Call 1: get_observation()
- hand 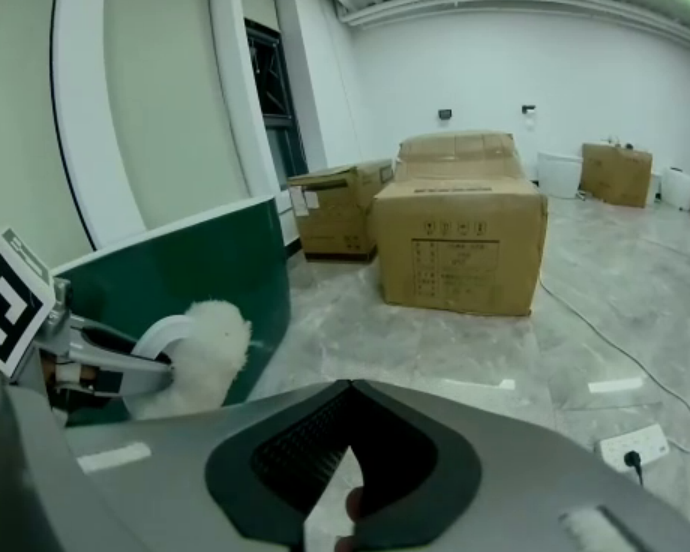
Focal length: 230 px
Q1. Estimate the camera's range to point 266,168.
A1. roughly 1.31 m

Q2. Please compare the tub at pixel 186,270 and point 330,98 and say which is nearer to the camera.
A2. the tub at pixel 186,270

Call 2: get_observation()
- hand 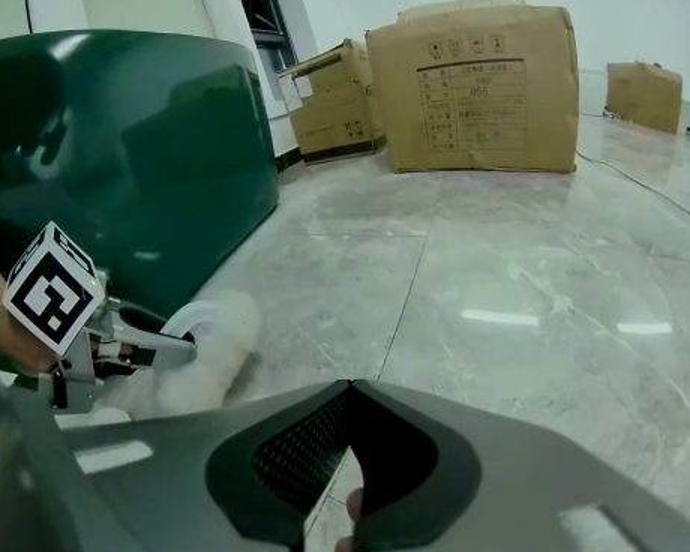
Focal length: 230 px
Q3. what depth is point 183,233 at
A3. roughly 0.41 m

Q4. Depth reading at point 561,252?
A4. roughly 0.27 m

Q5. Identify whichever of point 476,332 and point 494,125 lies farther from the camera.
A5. point 494,125

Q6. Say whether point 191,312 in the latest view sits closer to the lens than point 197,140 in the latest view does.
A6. yep

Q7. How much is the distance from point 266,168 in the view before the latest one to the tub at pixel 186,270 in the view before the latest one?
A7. roughly 1.13 m

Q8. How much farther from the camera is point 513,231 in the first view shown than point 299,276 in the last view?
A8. 0.15 m

